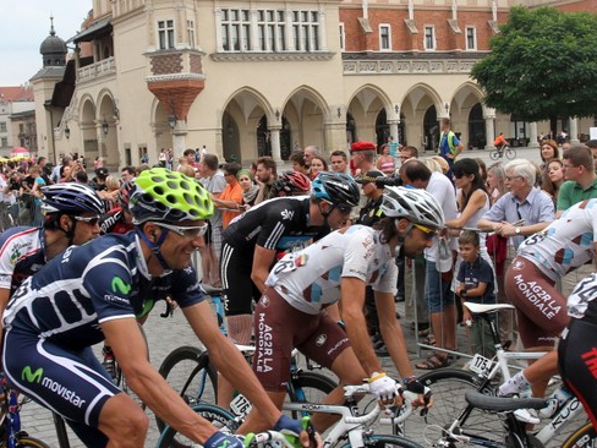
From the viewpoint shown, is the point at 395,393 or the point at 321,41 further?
the point at 321,41

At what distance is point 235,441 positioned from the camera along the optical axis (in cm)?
314

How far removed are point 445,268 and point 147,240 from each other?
5553 millimetres

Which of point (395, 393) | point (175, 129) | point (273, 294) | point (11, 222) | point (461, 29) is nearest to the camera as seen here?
point (395, 393)

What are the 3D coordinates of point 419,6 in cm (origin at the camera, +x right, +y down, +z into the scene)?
(812, -1466, 6183)

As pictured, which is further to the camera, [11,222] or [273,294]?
[11,222]

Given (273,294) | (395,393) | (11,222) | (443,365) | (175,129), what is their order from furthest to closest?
(175,129) > (11,222) > (443,365) > (273,294) > (395,393)

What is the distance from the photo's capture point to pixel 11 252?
5320 millimetres

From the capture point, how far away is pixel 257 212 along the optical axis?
647cm

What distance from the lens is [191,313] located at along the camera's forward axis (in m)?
3.93

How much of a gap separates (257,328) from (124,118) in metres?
43.3

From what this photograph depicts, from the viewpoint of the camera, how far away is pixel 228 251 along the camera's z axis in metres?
6.93

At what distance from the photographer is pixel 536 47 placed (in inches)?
1901

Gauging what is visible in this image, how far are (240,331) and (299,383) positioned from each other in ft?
5.80

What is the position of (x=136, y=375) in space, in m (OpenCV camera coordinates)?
(-0.59, 0.55, 3.36)

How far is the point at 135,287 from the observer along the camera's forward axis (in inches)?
146

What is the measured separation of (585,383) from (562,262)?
265 cm

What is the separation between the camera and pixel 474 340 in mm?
7873

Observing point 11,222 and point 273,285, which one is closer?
point 273,285

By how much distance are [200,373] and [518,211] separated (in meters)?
3.71

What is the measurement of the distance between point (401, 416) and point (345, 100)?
149ft

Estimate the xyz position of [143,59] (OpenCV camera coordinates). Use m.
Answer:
(-7.59, -8.06, 44.67)

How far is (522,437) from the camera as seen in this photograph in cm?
365
